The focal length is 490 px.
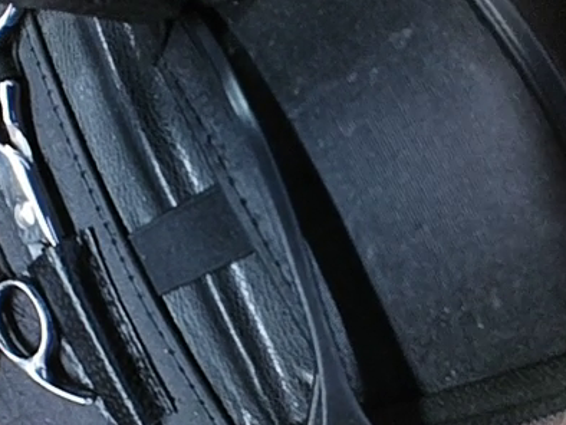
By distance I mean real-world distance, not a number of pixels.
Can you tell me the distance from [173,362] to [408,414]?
0.199 ft

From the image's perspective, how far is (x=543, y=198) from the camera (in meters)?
0.094

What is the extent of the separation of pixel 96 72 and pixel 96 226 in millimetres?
40

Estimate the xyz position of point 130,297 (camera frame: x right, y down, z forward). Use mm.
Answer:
(-40, 22, 122)

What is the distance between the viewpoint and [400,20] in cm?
9.9

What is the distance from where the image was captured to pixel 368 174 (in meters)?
0.105

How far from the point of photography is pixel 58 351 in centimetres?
12.8

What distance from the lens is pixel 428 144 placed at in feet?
0.331

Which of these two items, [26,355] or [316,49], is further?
[26,355]

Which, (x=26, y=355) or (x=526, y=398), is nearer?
(x=526, y=398)

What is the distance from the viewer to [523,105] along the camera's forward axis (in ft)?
0.304

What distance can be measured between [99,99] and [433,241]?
8.9 centimetres

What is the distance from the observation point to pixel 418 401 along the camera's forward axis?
0.341 ft

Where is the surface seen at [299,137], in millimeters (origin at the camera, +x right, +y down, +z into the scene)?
(4, -17, 108)

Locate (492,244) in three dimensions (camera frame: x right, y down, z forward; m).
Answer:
(0.045, 0.007, 0.098)

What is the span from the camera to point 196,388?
12.0 cm

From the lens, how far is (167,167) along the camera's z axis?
117mm

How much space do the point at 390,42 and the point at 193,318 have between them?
0.263 feet

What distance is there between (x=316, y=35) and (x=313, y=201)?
3.8cm
